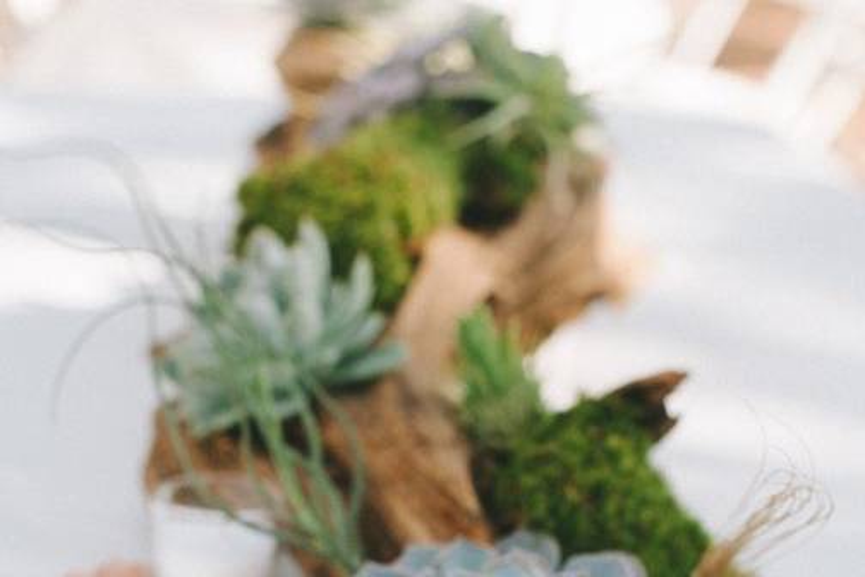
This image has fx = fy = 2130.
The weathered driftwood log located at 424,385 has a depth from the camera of 100.4cm.
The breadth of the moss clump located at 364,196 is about 11.3cm.
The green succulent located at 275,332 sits 95.0cm from the camera.
